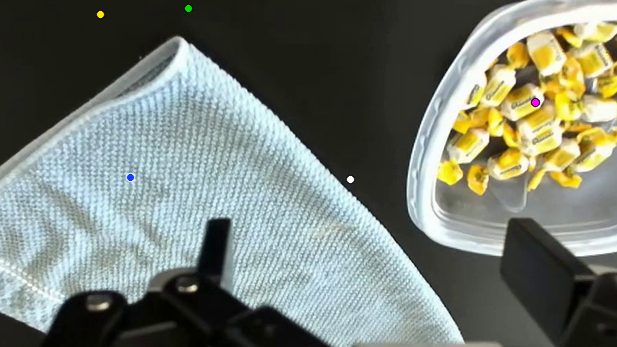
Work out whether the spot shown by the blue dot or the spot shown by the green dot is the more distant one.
The spot shown by the blue dot.

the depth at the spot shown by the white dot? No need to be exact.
36 centimeters.

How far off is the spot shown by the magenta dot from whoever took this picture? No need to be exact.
30 centimeters.

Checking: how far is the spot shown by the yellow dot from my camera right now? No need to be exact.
27 centimeters.

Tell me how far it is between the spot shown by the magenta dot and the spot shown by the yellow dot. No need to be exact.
25 centimeters.

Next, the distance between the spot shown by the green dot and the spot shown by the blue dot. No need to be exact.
13 centimeters.

